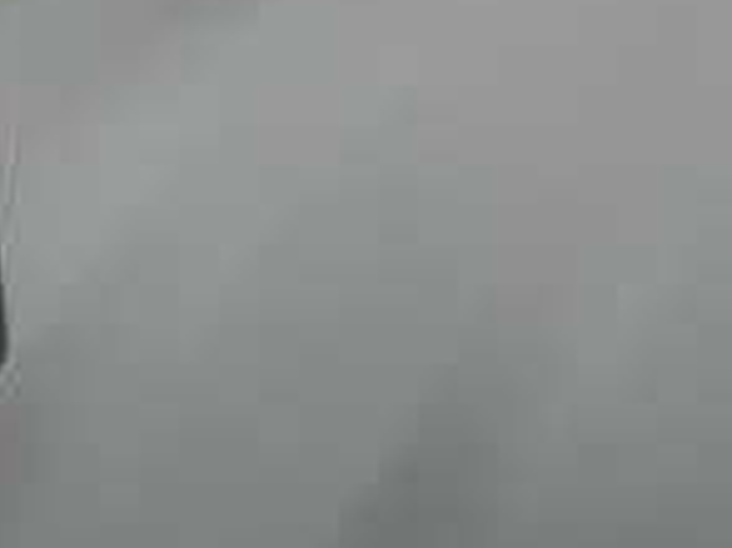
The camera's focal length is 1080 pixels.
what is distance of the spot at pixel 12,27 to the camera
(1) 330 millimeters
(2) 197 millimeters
2
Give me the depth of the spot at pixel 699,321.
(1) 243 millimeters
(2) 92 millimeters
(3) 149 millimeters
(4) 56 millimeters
3
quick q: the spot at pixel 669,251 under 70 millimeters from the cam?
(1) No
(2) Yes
1
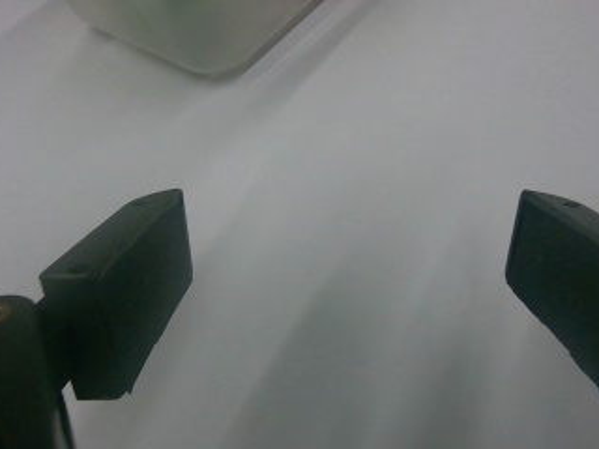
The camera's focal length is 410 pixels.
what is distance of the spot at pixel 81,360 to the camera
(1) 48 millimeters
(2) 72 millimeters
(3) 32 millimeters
2
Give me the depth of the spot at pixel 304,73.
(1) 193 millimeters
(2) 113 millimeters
1
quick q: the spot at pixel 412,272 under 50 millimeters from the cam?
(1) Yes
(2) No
2
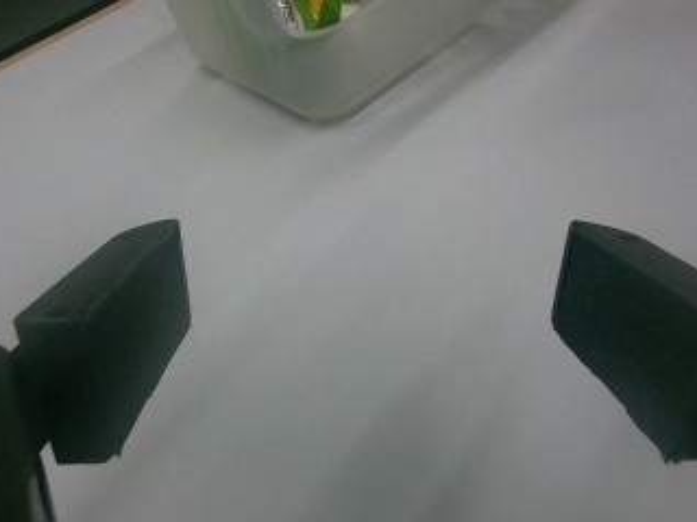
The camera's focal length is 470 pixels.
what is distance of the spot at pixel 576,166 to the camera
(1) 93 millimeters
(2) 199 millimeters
2
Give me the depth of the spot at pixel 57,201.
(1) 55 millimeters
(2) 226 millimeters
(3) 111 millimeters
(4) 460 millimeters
2
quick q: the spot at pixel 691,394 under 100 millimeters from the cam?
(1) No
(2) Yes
2
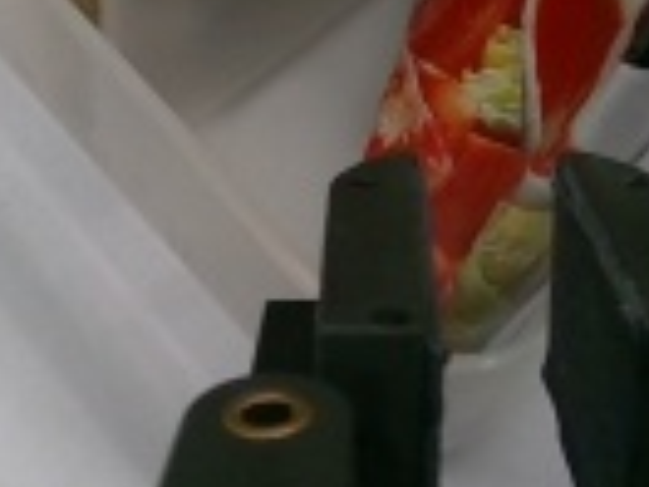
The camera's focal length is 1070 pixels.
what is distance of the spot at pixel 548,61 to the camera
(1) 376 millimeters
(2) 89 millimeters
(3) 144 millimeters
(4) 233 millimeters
3
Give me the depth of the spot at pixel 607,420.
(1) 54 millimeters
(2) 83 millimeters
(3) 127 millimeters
2
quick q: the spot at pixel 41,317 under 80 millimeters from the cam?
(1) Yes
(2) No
2
